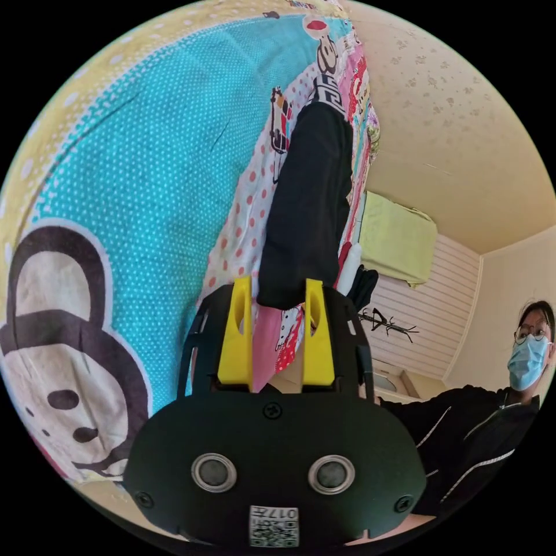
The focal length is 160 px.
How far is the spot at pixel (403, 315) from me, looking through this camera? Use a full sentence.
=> Along the camera's viewing axis, the spot at pixel (403, 315) is 80.9 inches out.
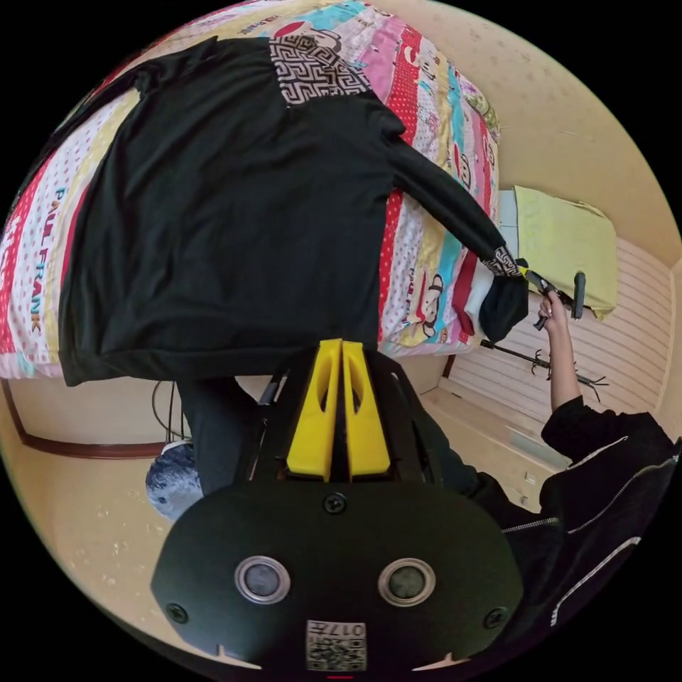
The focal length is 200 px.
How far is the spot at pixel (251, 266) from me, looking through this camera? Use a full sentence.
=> Along the camera's viewing axis, the spot at pixel (251, 266) is 8.4 inches out.
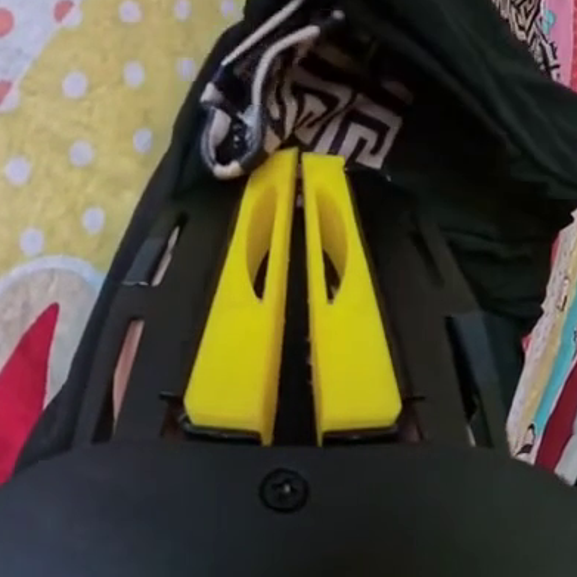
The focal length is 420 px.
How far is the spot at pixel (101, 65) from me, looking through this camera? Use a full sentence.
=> Along the camera's viewing axis, the spot at pixel (101, 65) is 4.5 inches out.
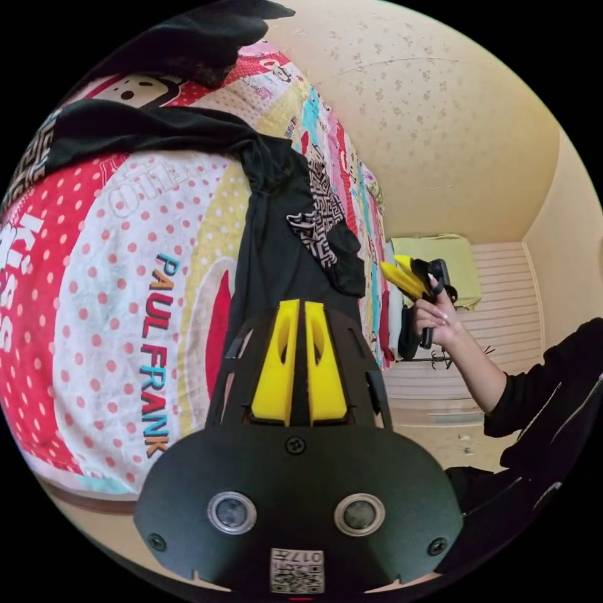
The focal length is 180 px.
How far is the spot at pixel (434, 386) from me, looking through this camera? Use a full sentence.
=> Along the camera's viewing axis, the spot at pixel (434, 386) is 77.6 inches out.
